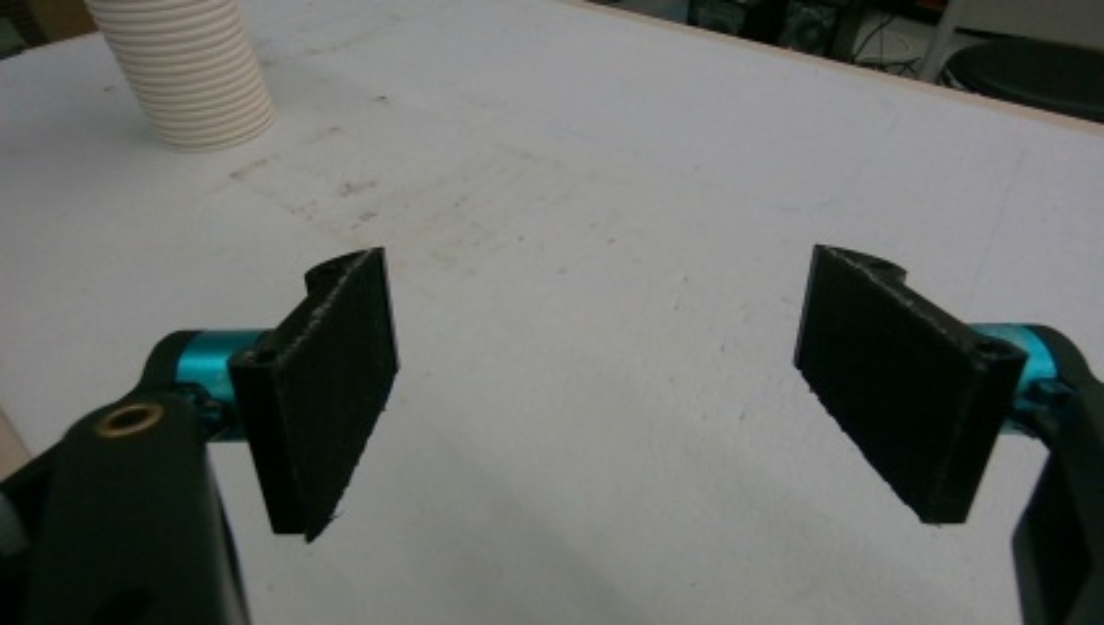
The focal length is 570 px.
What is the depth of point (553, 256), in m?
0.27
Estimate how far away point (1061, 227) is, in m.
0.28
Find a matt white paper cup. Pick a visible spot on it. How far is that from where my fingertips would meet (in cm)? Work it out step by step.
Where the fingertips would meet: pixel (596, 344), depth ≈ 11.2 cm
Matt white paper cup: pixel (178, 42), depth ≈ 31.3 cm
Ahead = object depth - fingertip depth = 31.3 - 11.2 = 20.1 cm
Right of the fingertips ≈ -21.7 cm
Down from the fingertips ≈ -15.7 cm
Distance = sqrt(ahead^2 + right^2 + down^2) = sqrt(20.1^2 + (-21.7)^2 + (-15.7)^2) = 33.5 cm
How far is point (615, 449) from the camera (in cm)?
19.5
